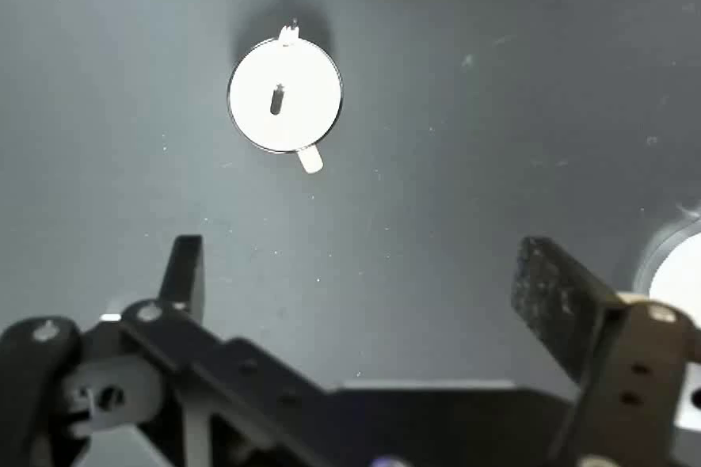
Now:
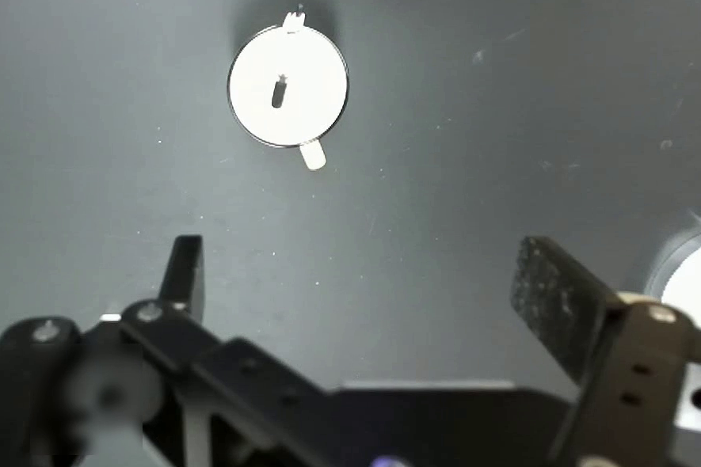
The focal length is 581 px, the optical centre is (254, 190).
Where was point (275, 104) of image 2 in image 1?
[273, 111]
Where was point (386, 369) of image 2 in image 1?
[387, 362]
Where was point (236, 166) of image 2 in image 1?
[237, 171]
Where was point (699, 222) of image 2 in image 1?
[686, 214]
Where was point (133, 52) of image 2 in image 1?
[137, 64]
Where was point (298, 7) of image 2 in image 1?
[292, 21]
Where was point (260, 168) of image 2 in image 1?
[260, 173]
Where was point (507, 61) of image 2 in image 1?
[496, 65]
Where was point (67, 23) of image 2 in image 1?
[73, 38]
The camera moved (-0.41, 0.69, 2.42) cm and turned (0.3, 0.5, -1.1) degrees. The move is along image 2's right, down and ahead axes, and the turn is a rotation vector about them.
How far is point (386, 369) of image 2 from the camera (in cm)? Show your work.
Same point in image 1: (387, 362)
Lens distortion: small
Corrected for the turn = (387, 362) rotated by (-0.3, -0.5, 1.1) degrees = (379, 367)
Shift in x = 379 − 386 = -7 px, too small to triangulate
Estimated depth ≈ 63.5 cm
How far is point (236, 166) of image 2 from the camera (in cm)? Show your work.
Same point in image 1: (237, 171)
Lens distortion: small
Corrected for the turn = (237, 171) rotated by (-0.3, -0.5, 1.1) degrees = (232, 174)
Shift in y = 174 − 166 = 8 px, too small to triangulate
Estimated depth ≈ 56.4 cm
